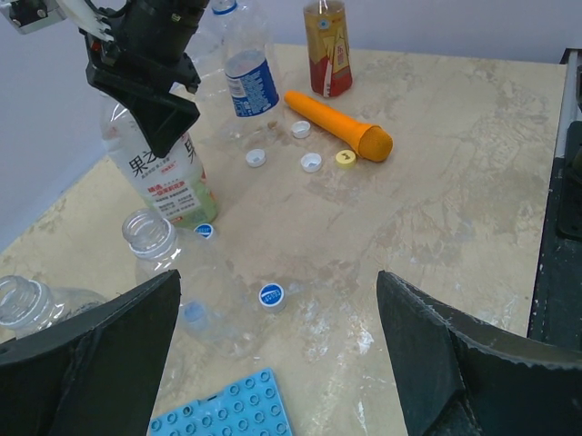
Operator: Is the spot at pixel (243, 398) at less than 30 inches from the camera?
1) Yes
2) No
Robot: 1
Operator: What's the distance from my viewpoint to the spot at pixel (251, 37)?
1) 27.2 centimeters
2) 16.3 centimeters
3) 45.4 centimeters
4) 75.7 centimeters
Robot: 3
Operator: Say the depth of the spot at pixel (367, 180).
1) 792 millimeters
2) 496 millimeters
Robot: 2
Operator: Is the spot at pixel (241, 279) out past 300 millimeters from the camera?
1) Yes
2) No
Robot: 1
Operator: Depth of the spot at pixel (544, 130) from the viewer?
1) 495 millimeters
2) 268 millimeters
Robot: 1
